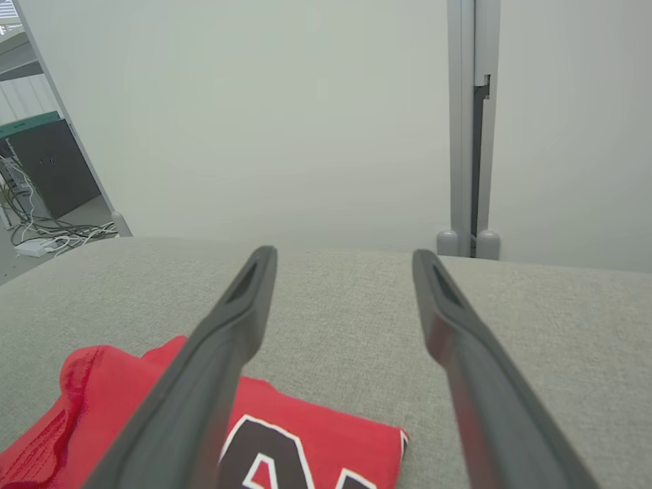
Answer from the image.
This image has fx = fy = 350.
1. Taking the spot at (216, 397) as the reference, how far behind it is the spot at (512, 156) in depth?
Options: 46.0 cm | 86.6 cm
46.0 cm
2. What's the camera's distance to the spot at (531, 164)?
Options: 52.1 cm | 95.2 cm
52.1 cm
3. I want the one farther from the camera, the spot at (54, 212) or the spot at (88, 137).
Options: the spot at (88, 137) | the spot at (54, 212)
the spot at (54, 212)
